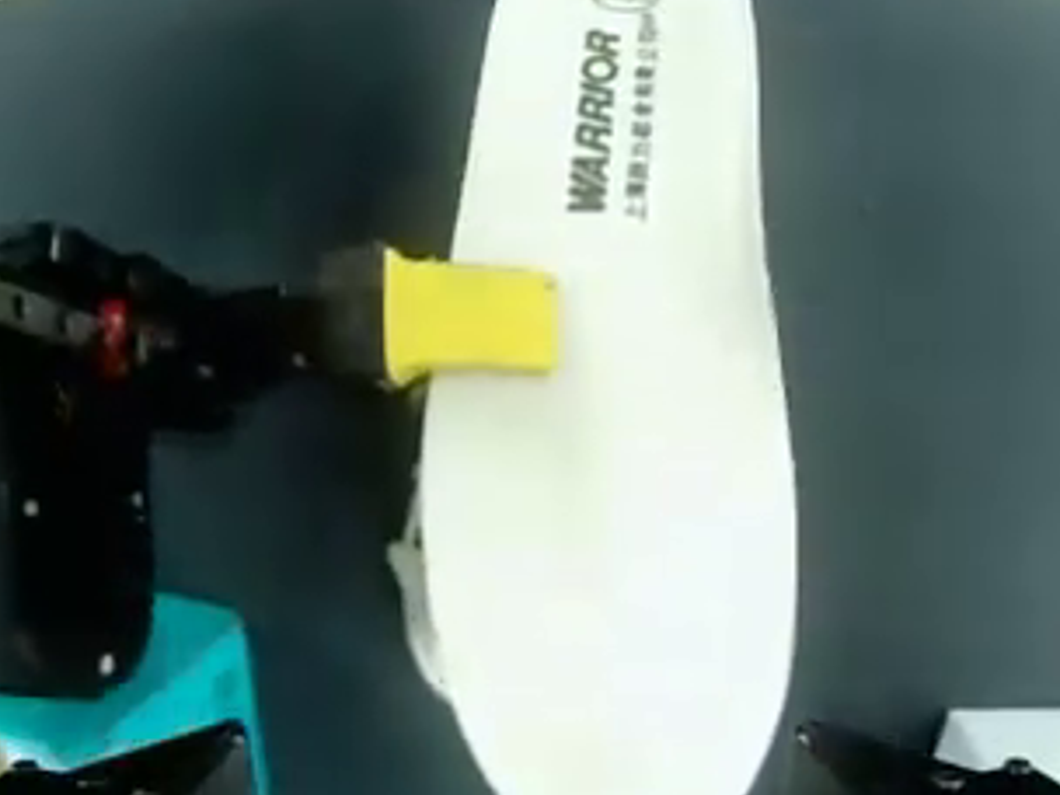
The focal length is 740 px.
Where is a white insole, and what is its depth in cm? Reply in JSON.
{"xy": [608, 496], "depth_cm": 15.8}
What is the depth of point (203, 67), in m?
0.31
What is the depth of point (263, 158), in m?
0.32
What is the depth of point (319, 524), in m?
0.36
